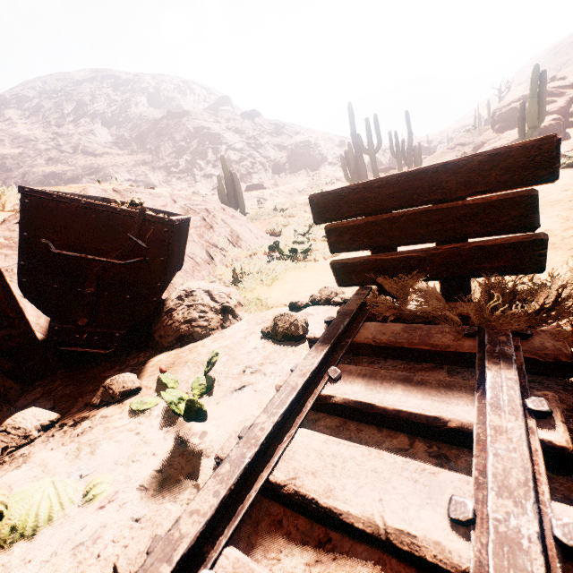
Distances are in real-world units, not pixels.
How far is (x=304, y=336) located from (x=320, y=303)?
2.53 feet

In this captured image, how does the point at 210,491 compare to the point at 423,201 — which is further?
the point at 423,201

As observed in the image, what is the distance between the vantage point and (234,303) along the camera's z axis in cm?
279

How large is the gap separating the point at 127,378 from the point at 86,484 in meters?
0.62

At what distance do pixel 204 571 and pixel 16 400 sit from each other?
214 cm

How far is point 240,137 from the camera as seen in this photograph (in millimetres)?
52188

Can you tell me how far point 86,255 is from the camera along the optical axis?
2.07 meters

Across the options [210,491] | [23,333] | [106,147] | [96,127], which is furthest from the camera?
[96,127]

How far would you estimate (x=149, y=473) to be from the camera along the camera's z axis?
1.19 metres

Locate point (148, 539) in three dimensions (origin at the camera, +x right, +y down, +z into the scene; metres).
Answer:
(-0.42, 0.76, 0.87)

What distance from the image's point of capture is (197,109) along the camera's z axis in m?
67.6

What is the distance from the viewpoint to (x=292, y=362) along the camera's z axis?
1.83 meters

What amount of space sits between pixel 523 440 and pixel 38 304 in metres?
2.90

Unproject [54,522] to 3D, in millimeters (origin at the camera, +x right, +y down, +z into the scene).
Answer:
(-841, 854, 1037)

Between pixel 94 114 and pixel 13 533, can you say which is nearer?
pixel 13 533

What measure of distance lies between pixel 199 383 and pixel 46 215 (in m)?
1.67

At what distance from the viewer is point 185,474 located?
3.74 ft

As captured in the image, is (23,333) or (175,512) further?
(23,333)

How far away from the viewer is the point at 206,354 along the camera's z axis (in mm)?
2098

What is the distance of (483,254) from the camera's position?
1466 mm

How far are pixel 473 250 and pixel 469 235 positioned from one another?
79mm

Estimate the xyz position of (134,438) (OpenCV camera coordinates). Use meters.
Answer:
(-0.74, 0.74, 1.39)

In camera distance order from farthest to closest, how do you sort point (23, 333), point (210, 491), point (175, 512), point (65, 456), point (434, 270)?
1. point (23, 333)
2. point (434, 270)
3. point (65, 456)
4. point (175, 512)
5. point (210, 491)
